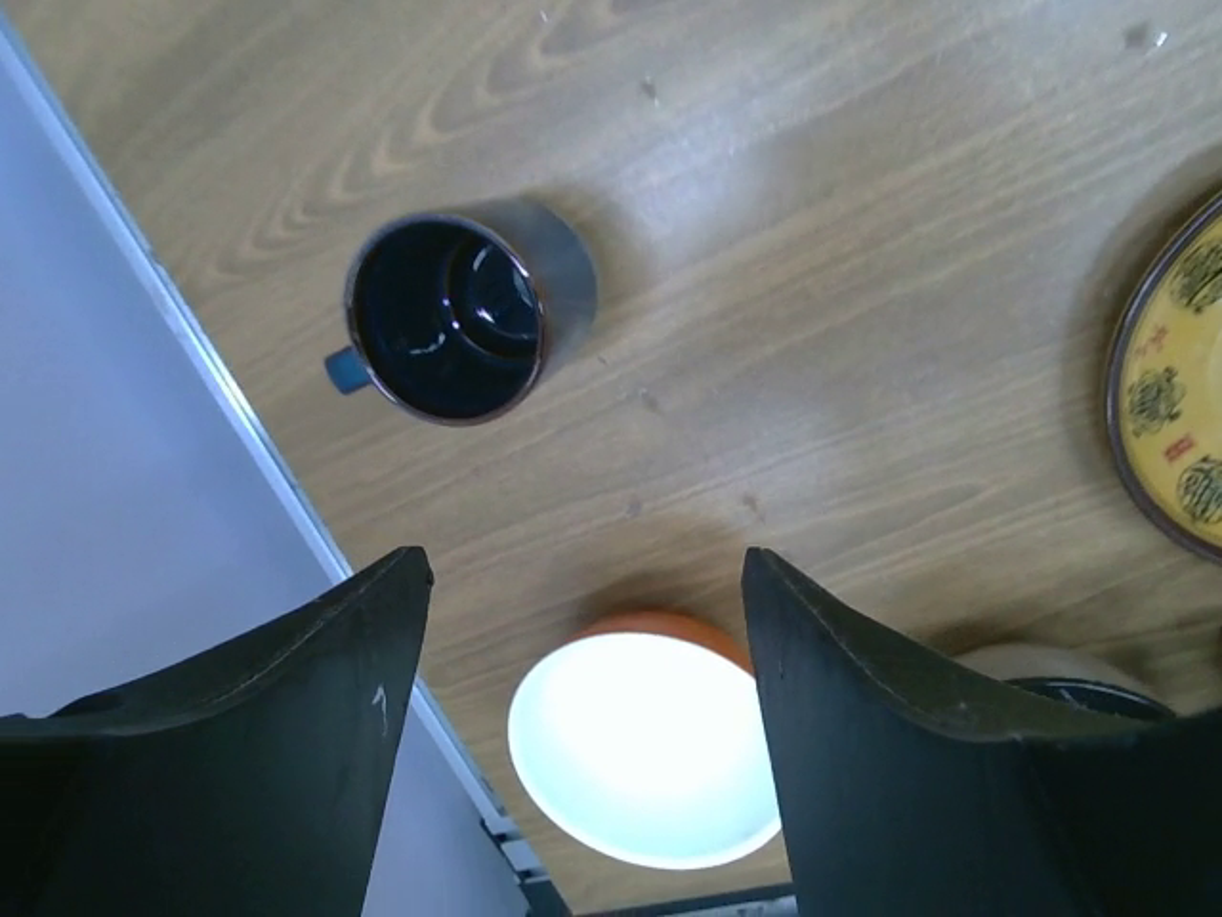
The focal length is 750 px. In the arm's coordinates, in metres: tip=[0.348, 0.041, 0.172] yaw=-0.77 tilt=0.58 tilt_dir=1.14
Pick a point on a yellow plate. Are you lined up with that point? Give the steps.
Yellow plate: pixel (1165, 371)
Spot straight below the gripper: (686, 386)
Offset right in the image ≈ 0.164 m
Offset up in the image ≈ 0.014 m
Image right, in the arm's axes = (cos(yaw), sin(yaw)) = (cos(-0.77), sin(-0.77)) = (0.718, -0.696)
Image up, in the arm's axes = (-sin(yaw), cos(yaw)) = (0.696, 0.718)
Move = offset right × image right + offset up × image up = 0.164 × (0.718, -0.696) + 0.014 × (0.696, 0.718) = (0.127, -0.104) m
Target = tip + move = (0.348, 0.041) + (0.127, -0.104) = (0.475, -0.063) m
Length of the move = √(0.127² + (-0.104)²) = 0.164 m
Lined up (within 0.02 m)? 0.164 ≥ 0.02, so no
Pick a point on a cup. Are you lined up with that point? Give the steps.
Cup: pixel (468, 300)
Spot straight below the gripper: (686, 386)
Offset right in the image ≈ -0.081 m
Offset up in the image ≈ 0.034 m
Image right, in the arm's axes = (cos(yaw), sin(yaw)) = (cos(-0.77), sin(-0.77)) = (0.718, -0.696)
Image up, in the arm's axes = (-sin(yaw), cos(yaw)) = (0.696, 0.718)
Move = offset right × image right + offset up × image up = -0.081 × (0.718, -0.696) + 0.034 × (0.696, 0.718) = (-0.034, 0.081) m
Target = tip + move = (0.348, 0.041) + (-0.034, 0.081) = (0.314, 0.122) m
Length of the move = √((-0.034)² + 0.081²) = 0.088 m
Lined up (within 0.02 m)? 0.088 ≥ 0.02, so no
